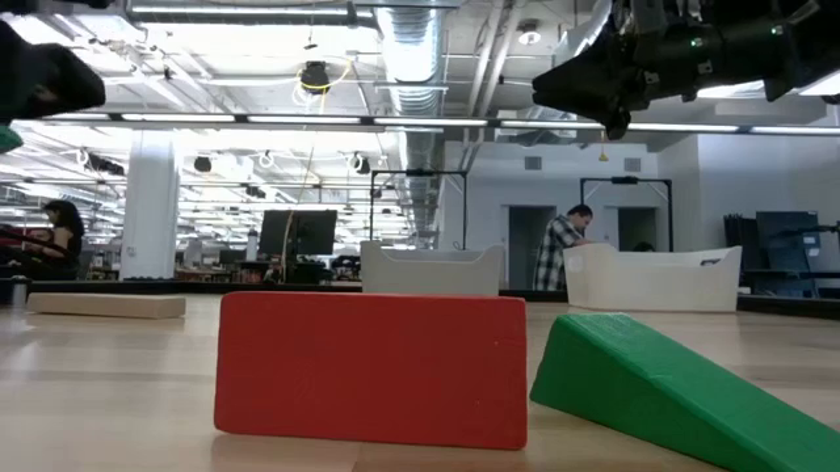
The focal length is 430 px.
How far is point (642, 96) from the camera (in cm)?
39.2
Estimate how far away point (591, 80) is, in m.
0.378
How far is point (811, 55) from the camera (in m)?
0.364
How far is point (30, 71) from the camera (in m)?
0.241
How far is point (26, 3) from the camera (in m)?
0.239
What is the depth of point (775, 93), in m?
0.374
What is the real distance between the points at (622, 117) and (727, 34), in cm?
11.3
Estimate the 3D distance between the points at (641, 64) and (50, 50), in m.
0.412
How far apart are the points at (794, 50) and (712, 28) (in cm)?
6.5
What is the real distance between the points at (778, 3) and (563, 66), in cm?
17.8
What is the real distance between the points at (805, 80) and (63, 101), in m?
0.605
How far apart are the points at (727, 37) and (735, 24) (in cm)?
1.4
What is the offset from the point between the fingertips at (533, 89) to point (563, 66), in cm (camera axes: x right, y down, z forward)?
2.0, -1.1, -3.0
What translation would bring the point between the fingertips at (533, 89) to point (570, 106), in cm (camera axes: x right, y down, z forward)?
3.8, 1.6, 0.3
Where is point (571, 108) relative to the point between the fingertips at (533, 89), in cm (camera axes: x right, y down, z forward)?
3.9, 1.7, 0.3
